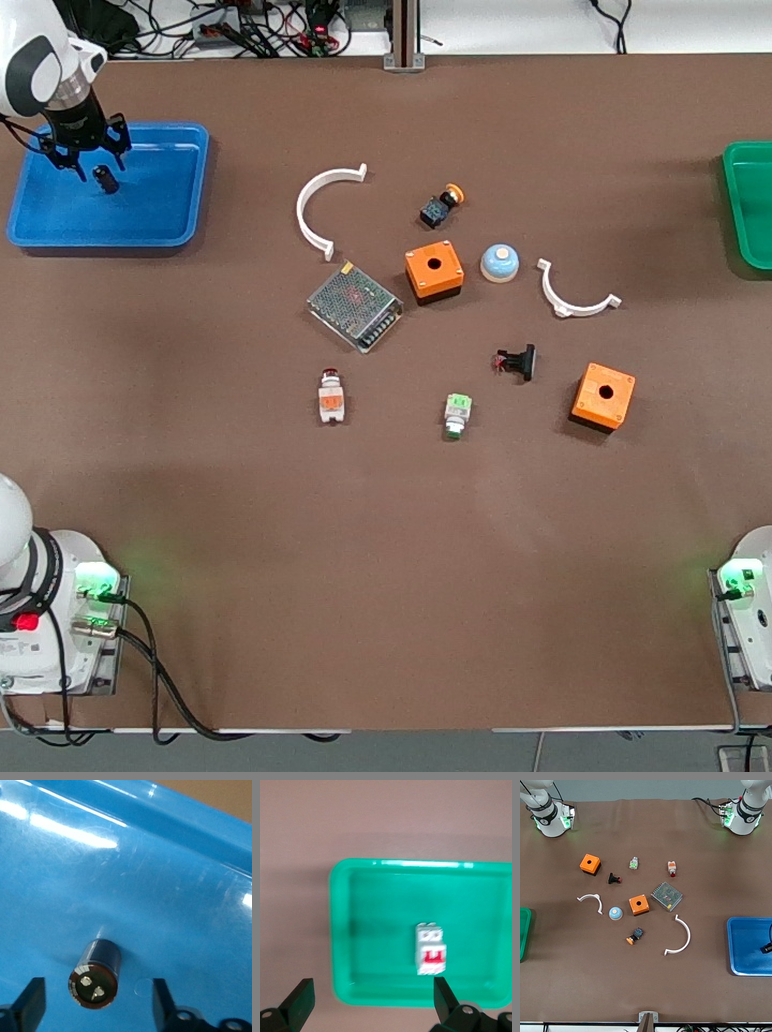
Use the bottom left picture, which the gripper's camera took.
Query: The blue tray @ (198, 891), left of the hand or right of it? Return JSON.
Result: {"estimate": "right"}
Query: The gripper should point straight at the capacitor @ (94, 972). How far must it move in each in-plane direction in inches? Return JSON. Positive means right and down.
Result: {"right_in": 0.0, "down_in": -0.8}
Query: Tool tip moves 0.48 inches along its heading. Still short of the blue tray @ (198, 891) afterwards? Return JSON.
Result: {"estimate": true}
